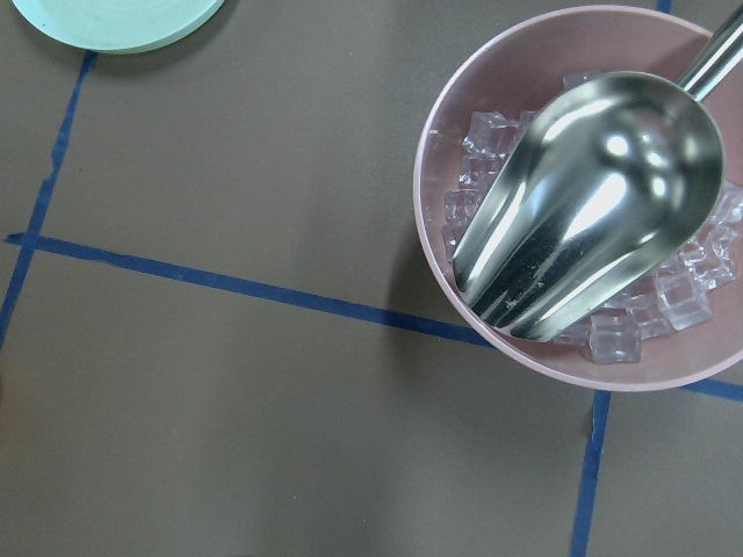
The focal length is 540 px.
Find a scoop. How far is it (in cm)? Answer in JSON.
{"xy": [610, 180], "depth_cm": 26.4}
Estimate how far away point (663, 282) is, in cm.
30.6
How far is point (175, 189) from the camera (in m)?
0.378
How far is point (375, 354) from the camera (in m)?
0.356
